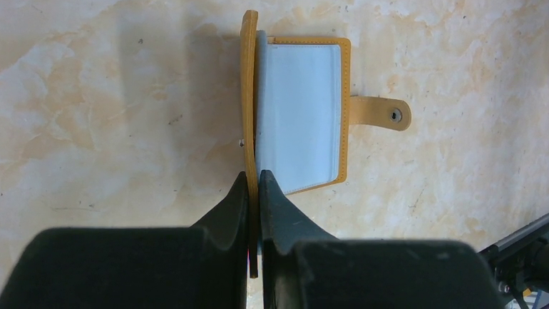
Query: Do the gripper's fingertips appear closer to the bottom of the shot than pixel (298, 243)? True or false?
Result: False.
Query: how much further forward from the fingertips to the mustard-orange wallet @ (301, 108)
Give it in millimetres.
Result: 55 mm from the fingertips.
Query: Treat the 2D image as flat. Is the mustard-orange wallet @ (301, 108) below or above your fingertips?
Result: In the 2D image, the mustard-orange wallet @ (301, 108) is above the fingertips.
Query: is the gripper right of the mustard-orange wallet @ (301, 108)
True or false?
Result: false
